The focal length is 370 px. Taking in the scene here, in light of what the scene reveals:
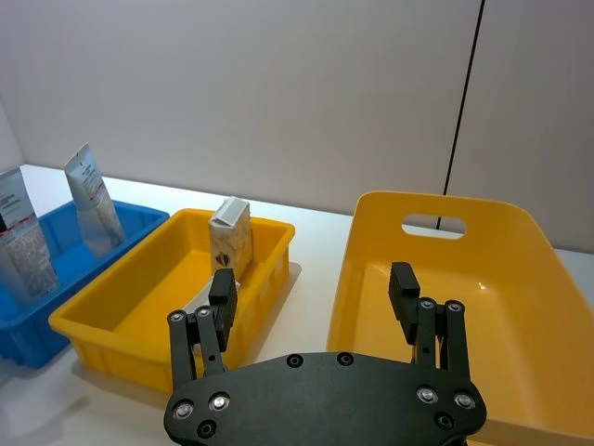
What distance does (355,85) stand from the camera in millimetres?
551

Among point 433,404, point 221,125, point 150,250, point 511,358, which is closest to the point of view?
point 433,404

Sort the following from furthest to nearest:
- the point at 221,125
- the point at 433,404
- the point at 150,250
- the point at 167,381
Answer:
the point at 221,125
the point at 150,250
the point at 167,381
the point at 433,404

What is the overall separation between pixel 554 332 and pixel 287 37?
0.51 metres

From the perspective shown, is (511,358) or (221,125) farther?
(221,125)

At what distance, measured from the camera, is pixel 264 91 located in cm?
59.8

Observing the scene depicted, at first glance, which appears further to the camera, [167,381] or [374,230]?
[374,230]

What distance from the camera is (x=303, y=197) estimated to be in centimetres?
67.7

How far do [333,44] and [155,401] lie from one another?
50.9 centimetres

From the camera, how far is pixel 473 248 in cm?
47.8

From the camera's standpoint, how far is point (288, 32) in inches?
21.28

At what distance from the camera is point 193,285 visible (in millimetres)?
495

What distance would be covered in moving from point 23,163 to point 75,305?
66.5 centimetres

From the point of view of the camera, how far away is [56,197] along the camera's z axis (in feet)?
2.32

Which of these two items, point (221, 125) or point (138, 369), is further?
point (221, 125)

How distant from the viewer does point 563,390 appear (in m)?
0.32

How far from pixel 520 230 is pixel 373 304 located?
7.64 inches

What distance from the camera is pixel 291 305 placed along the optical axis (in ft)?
1.54

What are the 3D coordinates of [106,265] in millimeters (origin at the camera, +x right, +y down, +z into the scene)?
(-227, 50, 429)

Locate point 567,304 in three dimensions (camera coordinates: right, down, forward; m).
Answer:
(0.251, 0.076, 0.337)

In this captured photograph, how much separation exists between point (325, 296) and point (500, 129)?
0.35m

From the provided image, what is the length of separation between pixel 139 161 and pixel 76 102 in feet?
0.53

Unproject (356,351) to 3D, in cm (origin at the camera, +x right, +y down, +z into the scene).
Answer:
(6.5, 14.4, 40.6)
